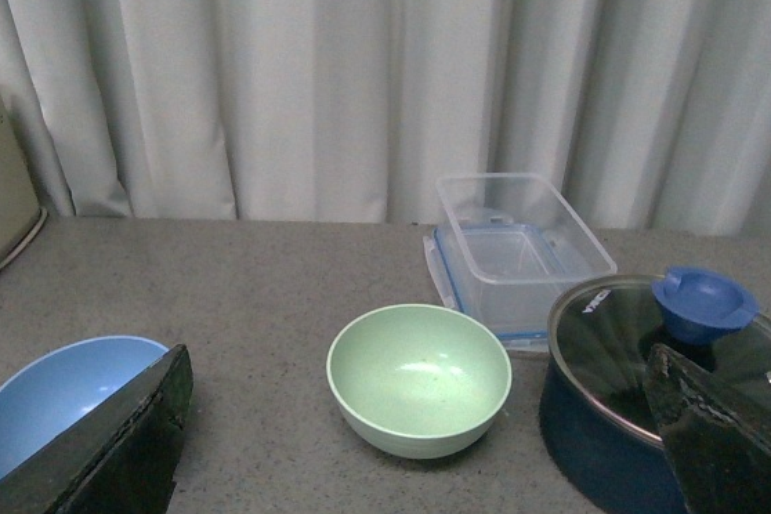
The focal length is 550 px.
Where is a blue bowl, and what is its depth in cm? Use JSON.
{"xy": [47, 397], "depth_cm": 40.7}
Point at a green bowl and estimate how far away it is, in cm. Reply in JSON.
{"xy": [419, 372], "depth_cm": 45.6}
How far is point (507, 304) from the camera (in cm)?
48.1
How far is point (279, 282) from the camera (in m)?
0.59
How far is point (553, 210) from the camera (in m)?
0.62
